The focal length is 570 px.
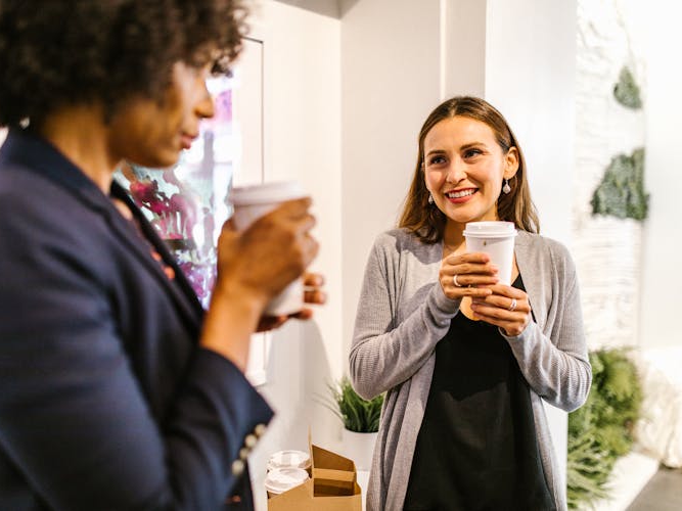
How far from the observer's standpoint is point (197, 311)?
59 centimetres

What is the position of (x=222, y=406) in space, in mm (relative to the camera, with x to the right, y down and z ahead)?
(-106, 134, 507)

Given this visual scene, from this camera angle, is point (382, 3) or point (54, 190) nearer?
point (54, 190)

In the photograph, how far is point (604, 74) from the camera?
3.39 metres

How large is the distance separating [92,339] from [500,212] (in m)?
1.29

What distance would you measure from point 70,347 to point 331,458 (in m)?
1.31

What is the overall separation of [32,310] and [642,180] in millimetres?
4130

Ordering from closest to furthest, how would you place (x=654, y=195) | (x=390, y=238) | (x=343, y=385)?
(x=390, y=238)
(x=343, y=385)
(x=654, y=195)

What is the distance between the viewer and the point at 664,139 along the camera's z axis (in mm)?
3763

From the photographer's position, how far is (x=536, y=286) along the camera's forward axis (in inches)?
54.8

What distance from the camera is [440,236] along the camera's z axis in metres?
1.50

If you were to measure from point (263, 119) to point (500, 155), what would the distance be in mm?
913

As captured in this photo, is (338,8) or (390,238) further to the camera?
(338,8)

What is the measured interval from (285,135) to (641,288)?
2.94m

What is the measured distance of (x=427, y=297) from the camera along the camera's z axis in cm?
127

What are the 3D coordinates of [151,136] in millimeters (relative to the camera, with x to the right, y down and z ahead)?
(-171, -108, 515)

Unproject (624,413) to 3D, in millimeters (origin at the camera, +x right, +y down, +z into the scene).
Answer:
(1640, 915, 3351)

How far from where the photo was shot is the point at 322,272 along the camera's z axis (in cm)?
226

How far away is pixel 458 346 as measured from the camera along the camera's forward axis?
135 cm

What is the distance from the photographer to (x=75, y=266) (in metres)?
0.46

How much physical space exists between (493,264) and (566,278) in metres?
0.37

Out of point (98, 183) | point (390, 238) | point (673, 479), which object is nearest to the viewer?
point (98, 183)

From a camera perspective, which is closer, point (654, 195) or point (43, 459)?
point (43, 459)
